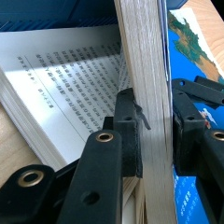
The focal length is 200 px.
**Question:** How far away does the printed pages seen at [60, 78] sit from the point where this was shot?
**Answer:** About 15.0 cm

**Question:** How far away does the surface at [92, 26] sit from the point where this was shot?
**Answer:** About 18.7 cm

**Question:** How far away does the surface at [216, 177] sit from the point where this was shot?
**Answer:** About 6.1 cm

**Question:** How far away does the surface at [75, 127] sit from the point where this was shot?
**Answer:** About 13.7 cm

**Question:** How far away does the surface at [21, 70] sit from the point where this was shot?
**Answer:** About 13.6 cm

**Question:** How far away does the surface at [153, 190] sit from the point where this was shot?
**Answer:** About 10.0 cm

